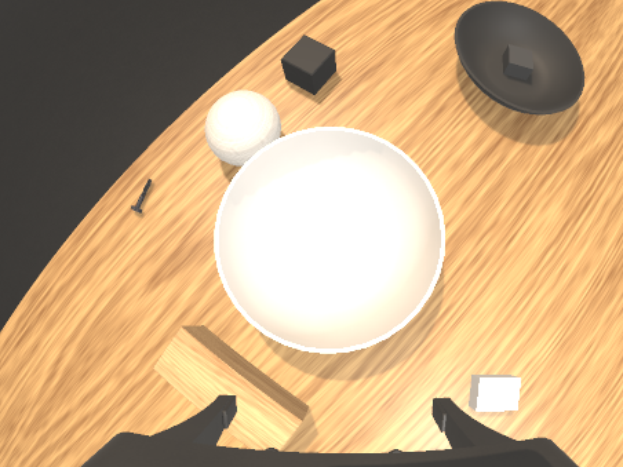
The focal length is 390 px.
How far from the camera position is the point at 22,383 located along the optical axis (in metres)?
0.33

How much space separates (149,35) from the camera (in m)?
1.42

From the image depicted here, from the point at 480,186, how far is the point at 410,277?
11.8 cm

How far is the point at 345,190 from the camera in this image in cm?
33.5

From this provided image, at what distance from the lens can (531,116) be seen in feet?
1.14

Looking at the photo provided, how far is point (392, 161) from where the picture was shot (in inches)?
11.69

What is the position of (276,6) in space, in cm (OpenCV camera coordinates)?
(-14.9, -90.3, 138.5)

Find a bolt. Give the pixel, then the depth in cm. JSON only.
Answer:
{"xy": [141, 197], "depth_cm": 35.5}

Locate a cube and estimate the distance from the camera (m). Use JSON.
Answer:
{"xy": [309, 64], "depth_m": 0.337}

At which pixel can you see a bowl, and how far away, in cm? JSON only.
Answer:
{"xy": [330, 240], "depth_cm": 33.4}

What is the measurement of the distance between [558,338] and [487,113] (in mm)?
227

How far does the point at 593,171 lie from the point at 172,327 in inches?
17.36

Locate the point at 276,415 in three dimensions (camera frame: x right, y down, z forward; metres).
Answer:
(-0.026, 0.130, 0.262)

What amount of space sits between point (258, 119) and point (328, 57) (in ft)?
0.32

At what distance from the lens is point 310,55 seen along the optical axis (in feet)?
1.11

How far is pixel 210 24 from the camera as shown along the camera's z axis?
1395 millimetres

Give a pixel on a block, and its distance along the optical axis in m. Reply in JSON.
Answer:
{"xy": [230, 374], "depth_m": 0.271}

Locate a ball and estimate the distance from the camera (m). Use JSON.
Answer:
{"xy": [241, 126], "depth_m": 0.300}

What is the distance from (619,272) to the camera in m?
0.31
